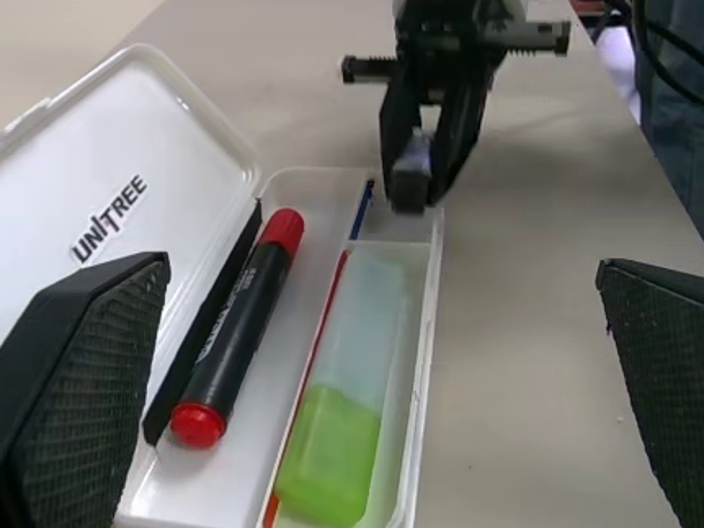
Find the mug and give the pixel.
not in the image
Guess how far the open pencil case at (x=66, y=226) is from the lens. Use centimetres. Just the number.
21.6
